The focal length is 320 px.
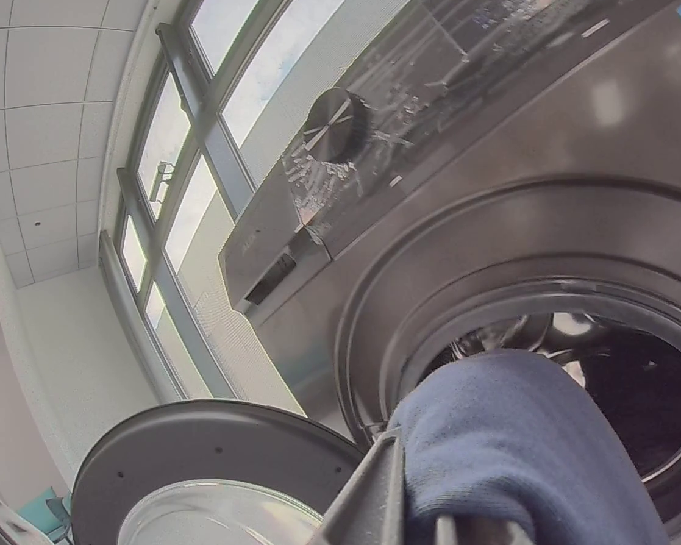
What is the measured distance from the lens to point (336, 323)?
0.315 metres

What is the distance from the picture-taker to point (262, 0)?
123.0 cm

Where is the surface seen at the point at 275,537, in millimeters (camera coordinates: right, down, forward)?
(-76, 256, 257)

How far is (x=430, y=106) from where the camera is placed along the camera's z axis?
0.181 metres

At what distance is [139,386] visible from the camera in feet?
10.961

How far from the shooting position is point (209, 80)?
165.2cm

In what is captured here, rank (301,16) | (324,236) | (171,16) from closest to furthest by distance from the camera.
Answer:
(324,236)
(301,16)
(171,16)

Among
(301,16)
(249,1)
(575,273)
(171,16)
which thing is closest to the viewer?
(575,273)

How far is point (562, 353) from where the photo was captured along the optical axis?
1.386 ft

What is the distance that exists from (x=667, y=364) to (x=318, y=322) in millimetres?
497

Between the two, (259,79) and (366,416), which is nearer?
(366,416)

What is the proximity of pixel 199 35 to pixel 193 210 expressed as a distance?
1.125m

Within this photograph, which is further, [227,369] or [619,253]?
[227,369]

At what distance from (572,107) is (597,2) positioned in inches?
2.55

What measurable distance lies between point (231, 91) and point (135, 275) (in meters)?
2.732

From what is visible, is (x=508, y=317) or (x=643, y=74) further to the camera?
(x=508, y=317)

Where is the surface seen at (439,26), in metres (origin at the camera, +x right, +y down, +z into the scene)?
(0.057, -0.160, 0.164)

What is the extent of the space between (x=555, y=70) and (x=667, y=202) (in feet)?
0.326

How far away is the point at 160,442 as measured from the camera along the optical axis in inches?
11.95

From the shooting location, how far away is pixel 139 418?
317mm

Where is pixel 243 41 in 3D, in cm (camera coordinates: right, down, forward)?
(-53.8, -114.0, 137.7)

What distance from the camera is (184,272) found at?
2.455 metres

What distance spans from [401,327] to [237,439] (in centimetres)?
21.1
